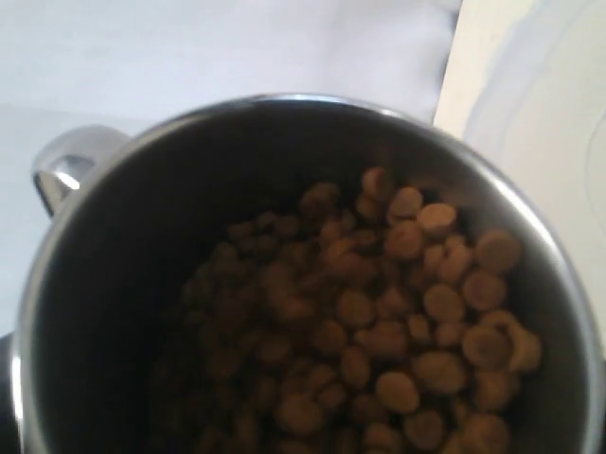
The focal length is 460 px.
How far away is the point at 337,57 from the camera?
0.345 meters

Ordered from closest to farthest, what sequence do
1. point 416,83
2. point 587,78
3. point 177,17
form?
1. point 587,78
2. point 177,17
3. point 416,83

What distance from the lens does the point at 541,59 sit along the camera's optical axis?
0.305 meters

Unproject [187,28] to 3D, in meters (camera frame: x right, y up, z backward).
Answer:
(-0.074, 0.116, -0.307)

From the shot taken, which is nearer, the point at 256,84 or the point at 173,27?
the point at 173,27

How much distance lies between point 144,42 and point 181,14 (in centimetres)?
3.0

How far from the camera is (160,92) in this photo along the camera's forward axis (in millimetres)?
318

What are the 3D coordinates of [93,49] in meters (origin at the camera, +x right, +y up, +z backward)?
(-0.130, 0.098, -0.295)

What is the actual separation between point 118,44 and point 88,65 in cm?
2.3

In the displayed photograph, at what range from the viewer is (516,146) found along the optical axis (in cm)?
32.7

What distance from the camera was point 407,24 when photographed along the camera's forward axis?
1.150 ft

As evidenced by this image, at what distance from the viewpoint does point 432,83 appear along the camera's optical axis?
0.378m

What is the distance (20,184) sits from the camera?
0.316m

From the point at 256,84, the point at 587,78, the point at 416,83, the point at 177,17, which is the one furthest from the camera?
the point at 416,83

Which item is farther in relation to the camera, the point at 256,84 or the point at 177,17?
the point at 256,84

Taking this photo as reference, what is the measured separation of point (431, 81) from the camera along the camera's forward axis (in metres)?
0.377

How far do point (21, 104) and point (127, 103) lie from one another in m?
0.062

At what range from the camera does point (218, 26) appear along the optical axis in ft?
1.023

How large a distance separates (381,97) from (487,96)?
0.078 metres

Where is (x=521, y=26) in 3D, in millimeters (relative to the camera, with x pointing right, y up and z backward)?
(149, 122, -320)

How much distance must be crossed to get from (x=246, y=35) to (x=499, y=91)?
0.185 meters

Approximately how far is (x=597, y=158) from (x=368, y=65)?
0.545 ft

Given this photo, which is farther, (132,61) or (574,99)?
(132,61)
